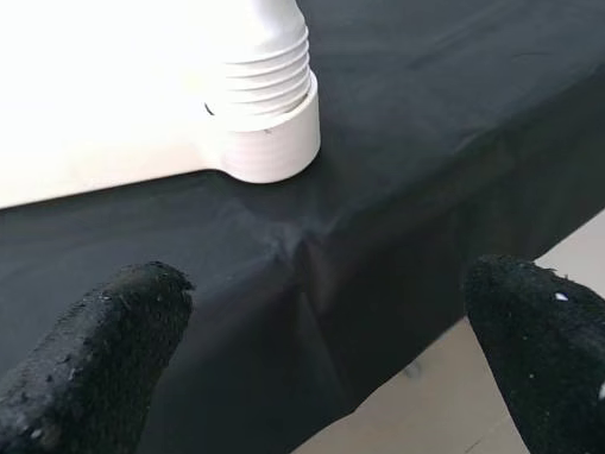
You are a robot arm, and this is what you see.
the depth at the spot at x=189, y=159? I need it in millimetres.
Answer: 292 mm
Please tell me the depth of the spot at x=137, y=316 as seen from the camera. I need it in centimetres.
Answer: 8.0 cm
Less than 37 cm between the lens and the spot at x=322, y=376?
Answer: Yep
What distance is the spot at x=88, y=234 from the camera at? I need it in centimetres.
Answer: 28.0 cm
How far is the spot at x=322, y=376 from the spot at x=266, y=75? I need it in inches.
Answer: 6.8 in
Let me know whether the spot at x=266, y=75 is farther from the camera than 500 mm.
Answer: Nope
